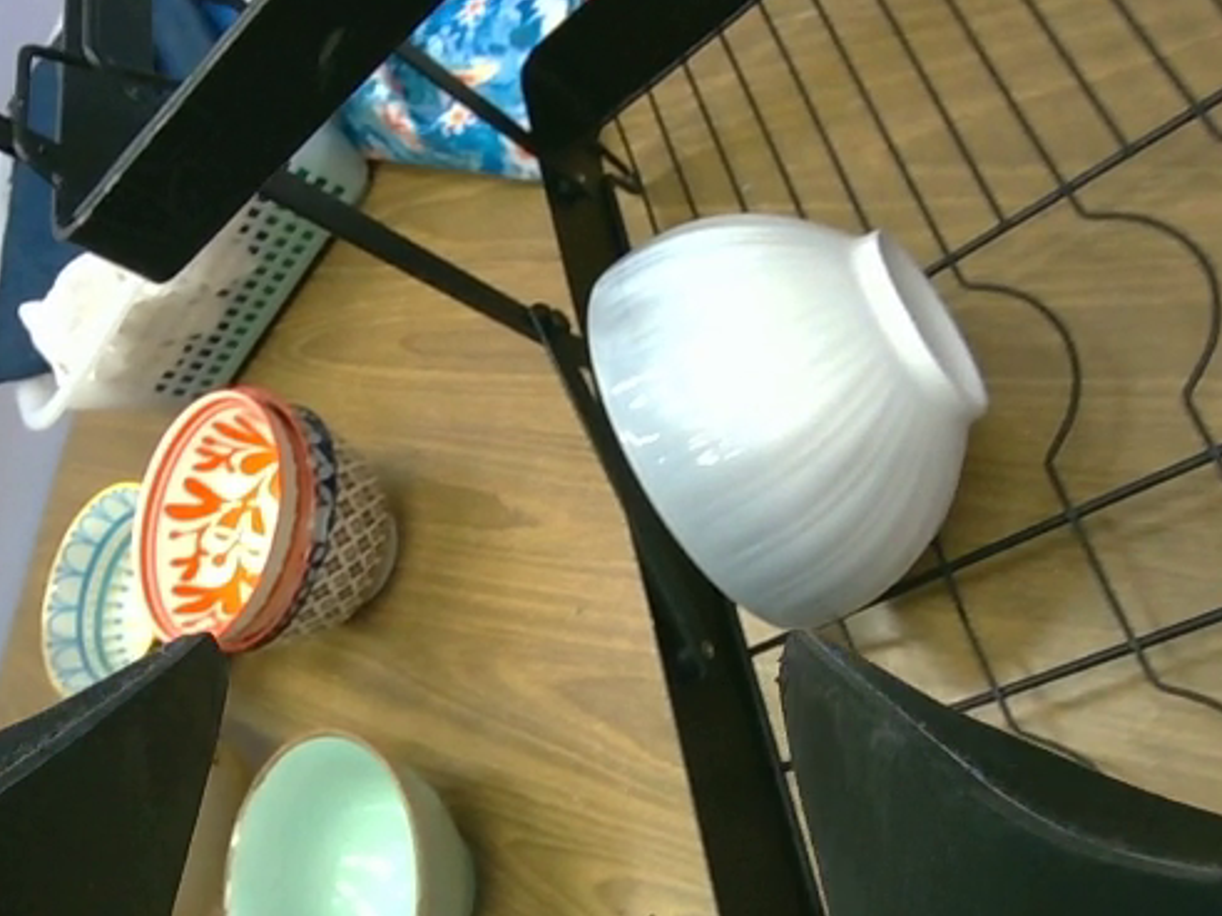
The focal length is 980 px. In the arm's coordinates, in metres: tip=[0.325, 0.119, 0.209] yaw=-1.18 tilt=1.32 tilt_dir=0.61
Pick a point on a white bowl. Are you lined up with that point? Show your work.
White bowl: at (792, 387)
Going straight down, the gripper lands at: (948, 768)
Offset right in the image ≈ 0.018 m (measured parallel to the ground, though from here the point appears left of the landing spot)
Offset up in the image ≈ 0.073 m
Image right, in the arm's axes = (cos(yaw), sin(yaw)) = (cos(-1.18), sin(-1.18)) = (0.381, -0.925)
Image up, in the arm's axes = (-sin(yaw), cos(yaw)) = (0.925, 0.381)
Move = offset right · image right + offset up · image up = 0.018 · (0.381, -0.925) + 0.073 · (0.925, 0.381) = (0.074, 0.011) m
Goal = tip + move = (0.325, 0.119) + (0.074, 0.011) = (0.399, 0.130) m
Distance to move = √(0.074² + 0.011²) = 0.075 m
Lined up (within 0.02 m)? 0.075 ≥ 0.02, so no
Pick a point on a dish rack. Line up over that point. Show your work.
Dish rack: at (1073, 163)
Going straight down, the gripper lands at: (948, 768)
Offset right in the image ≈ 0.071 m
Offset up in the image ≈ 0.177 m
Image right, in the arm's axes = (cos(yaw), sin(yaw)) = (cos(-1.18), sin(-1.18)) = (0.381, -0.925)
Image up, in the arm's axes = (-sin(yaw), cos(yaw)) = (0.925, 0.381)
Move = offset right · image right + offset up · image up = 0.071 · (0.381, -0.925) + 0.177 · (0.925, 0.381) = (0.191, 0.002) m
Goal = tip + move = (0.325, 0.119) + (0.191, 0.002) = (0.516, 0.121) m
Distance to move = √(0.191² + 0.002²) = 0.191 m
Already lined up (within 0.02 m)? 0.191 ≥ 0.02, so no
